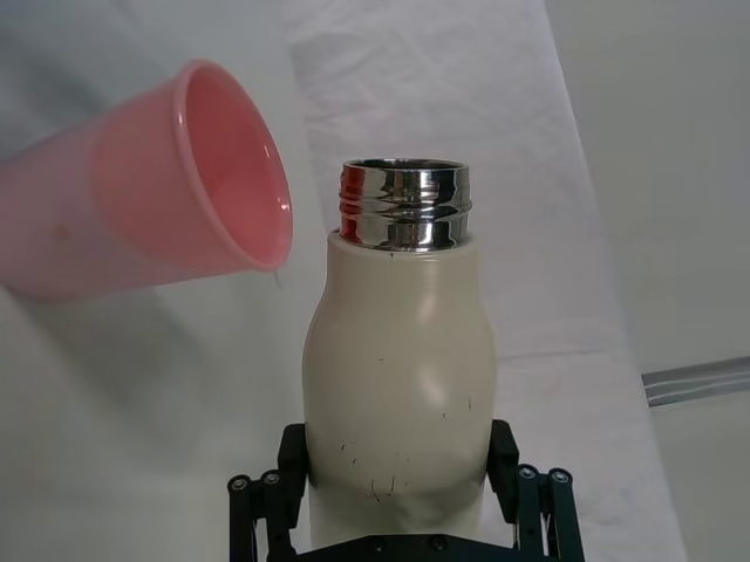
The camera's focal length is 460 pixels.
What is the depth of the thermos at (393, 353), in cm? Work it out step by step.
Physical size ≈ 6.1 cm
Edge pixels: (304, 353), (493, 353)
Size in pixels = 493 - 304 = 189 px
Depth = focal length × physical size / size in pixels = 460 × 6.1 / 189 = 14.8 cm
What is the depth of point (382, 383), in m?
0.136
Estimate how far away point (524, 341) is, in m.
0.543
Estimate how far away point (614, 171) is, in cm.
77.3
